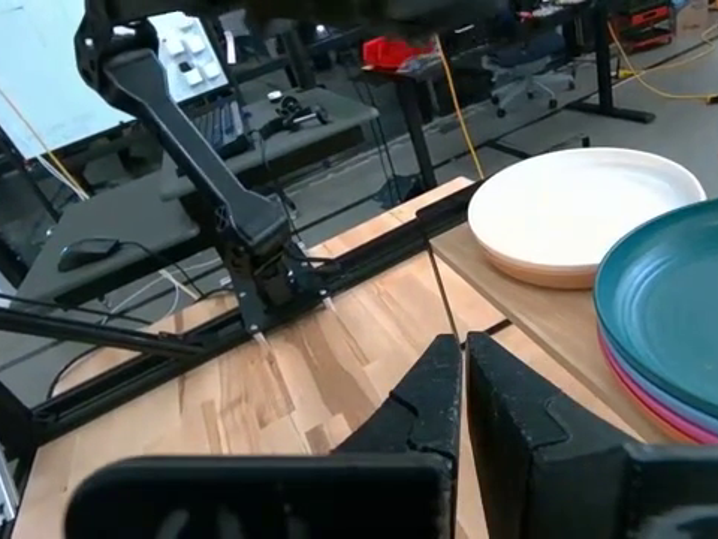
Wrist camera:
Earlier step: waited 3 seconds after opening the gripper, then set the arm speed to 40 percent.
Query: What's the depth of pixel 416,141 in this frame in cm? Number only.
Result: 282.1
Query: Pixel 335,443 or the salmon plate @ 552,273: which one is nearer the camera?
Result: salmon plate @ 552,273
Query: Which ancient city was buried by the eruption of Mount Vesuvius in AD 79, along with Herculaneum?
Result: Pompeii
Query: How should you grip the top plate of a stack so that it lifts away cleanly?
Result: Pinch only its rim, gently
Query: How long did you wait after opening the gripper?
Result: 3 seconds
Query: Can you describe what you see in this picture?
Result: A black gripper points over a wooden work table with stacks of colorful plates on the right, while a black robot arm, desks and a whiteboard fill the workshop behind.
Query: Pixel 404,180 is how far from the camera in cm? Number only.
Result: 306.8
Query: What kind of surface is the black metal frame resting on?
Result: It is resting on a light wooden tabletop with a butcher-block pattern.
